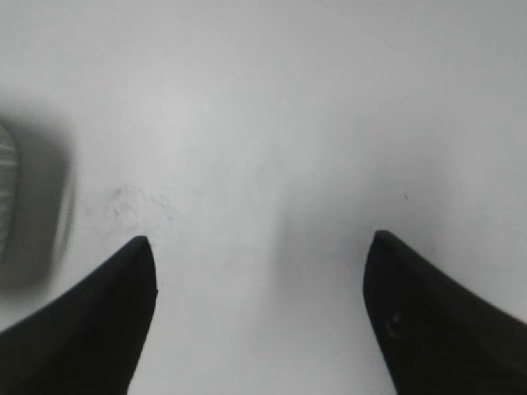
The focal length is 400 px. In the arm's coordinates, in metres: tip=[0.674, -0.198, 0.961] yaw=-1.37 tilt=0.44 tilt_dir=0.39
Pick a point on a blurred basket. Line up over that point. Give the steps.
Blurred basket: pixel (7, 190)
Spot straight below the gripper: (278, 219)
Offset right in the picture ≈ -0.188 m
Offset up in the picture ≈ 0.023 m
Picture right, in the arm's axes = (cos(yaw), sin(yaw)) = (cos(-1.37), sin(-1.37)) = (0.199, -0.980)
Picture up, in the arm's axes = (-sin(yaw), cos(yaw)) = (0.980, 0.199)
Move = offset right · picture right + offset up · picture up = -0.188 · (0.199, -0.980) + 0.023 · (0.980, 0.199) = (-0.015, 0.189) m
Goal = tip + move = (0.674, -0.198) + (-0.015, 0.189) = (0.659, -0.009) m
Length of the move = √((-0.015)² + 0.189²) = 0.190 m
Lined up already (within 0.02 m)? 0.190 ≥ 0.02, so no
